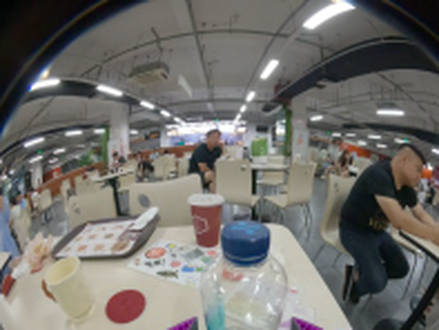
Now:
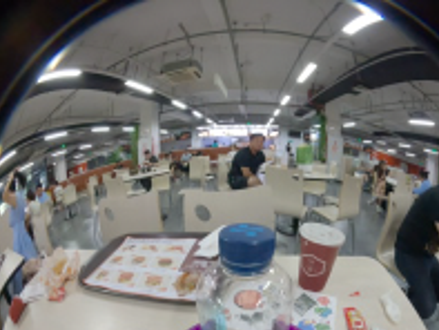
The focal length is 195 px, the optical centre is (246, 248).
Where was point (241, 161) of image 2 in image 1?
[199, 157]
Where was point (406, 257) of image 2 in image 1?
[350, 234]
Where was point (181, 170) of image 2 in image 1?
[149, 169]
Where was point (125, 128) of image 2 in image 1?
[97, 130]
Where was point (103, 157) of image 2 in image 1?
[76, 160]
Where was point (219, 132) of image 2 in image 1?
[187, 130]
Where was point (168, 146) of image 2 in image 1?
[137, 146]
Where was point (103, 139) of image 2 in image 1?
[76, 142]
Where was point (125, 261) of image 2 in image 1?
[84, 239]
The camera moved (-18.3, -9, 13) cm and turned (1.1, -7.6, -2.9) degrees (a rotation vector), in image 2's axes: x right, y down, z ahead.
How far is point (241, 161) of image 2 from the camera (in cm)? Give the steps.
In image 1: (199, 157)
Lens distortion: too large to triangulate
Depth ≈ 226.2 cm
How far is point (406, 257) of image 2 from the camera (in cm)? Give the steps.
In image 1: (350, 234)
Lens distortion: too large to triangulate
Depth ≈ 88.0 cm
